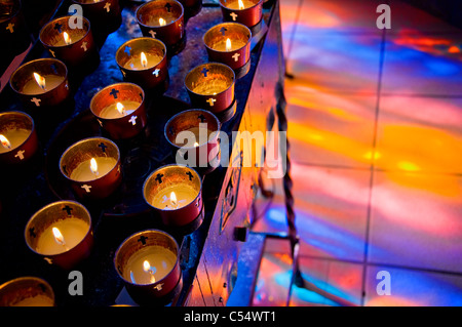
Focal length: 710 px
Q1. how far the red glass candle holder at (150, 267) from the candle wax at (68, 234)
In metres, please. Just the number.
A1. 0.081

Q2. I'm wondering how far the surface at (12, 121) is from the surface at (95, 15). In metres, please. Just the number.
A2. 0.146

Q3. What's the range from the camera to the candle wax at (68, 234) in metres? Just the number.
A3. 0.633

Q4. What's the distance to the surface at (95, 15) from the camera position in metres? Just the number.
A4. 0.739

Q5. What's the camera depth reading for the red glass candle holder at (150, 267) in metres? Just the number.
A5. 0.620

